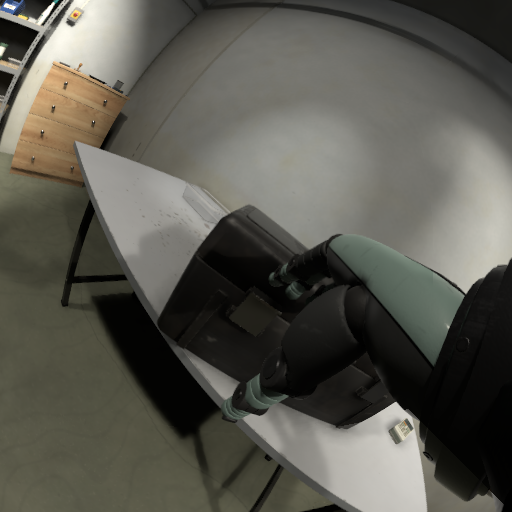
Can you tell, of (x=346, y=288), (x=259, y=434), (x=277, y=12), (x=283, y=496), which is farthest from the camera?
(x=277, y=12)

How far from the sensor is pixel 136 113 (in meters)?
1.525

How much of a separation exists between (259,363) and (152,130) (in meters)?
1.735

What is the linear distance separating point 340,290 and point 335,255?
28mm

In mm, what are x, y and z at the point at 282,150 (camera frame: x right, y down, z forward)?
(122, -484, 956)

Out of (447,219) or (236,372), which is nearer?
(236,372)

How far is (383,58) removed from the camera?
0.716 metres

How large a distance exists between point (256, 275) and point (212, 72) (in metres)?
1.614

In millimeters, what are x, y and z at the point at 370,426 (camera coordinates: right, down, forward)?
(251, 374, 351)

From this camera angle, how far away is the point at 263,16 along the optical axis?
101.6cm

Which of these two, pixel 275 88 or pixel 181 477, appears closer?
pixel 181 477

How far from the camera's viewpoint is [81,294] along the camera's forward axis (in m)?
0.942

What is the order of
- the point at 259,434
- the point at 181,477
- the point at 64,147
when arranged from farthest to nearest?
the point at 64,147, the point at 181,477, the point at 259,434

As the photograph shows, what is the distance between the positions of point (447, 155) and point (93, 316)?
5.892 ft

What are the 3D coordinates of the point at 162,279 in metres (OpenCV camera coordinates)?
(-0.157, 0.039, 0.356)

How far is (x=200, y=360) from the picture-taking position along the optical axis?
10.67 inches

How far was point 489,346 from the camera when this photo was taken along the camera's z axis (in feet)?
0.069

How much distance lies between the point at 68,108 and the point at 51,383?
1.840m

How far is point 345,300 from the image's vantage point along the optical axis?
7.4 centimetres

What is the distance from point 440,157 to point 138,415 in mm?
1644

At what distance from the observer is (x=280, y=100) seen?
96.1cm

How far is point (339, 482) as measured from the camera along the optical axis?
0.190 m

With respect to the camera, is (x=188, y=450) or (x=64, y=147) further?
(x=64, y=147)
